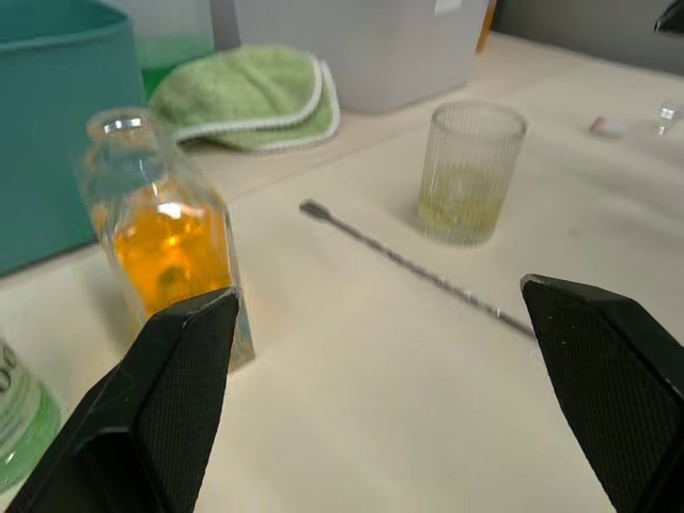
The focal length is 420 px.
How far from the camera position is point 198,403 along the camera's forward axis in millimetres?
74

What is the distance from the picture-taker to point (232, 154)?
1.521ft

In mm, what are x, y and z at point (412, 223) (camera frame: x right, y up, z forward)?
(60, 25, 366)

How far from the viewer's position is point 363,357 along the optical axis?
26.0 cm

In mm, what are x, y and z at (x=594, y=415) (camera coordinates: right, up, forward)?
(45, -29, 74)

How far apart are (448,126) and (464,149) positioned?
48 millimetres

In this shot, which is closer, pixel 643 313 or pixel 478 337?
pixel 643 313

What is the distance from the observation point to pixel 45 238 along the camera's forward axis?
298mm

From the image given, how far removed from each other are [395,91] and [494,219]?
0.255 metres

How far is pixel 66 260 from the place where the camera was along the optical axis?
31.8 cm

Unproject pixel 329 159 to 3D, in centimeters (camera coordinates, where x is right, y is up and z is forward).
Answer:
(-1.4, 10.0, 45.5)

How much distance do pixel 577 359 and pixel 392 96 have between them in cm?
47.9

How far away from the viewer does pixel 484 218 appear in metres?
0.317

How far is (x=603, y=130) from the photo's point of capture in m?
0.492

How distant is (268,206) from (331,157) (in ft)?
0.364

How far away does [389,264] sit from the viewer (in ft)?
1.073

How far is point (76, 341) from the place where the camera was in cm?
25.9

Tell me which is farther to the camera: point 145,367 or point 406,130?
point 406,130

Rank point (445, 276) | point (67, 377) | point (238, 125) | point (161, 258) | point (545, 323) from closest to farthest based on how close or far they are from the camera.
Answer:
1. point (545, 323)
2. point (161, 258)
3. point (67, 377)
4. point (445, 276)
5. point (238, 125)

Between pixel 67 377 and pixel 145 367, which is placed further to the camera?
pixel 67 377

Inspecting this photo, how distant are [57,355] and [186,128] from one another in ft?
0.860

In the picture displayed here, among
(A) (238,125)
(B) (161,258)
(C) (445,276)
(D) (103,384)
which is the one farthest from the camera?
(A) (238,125)
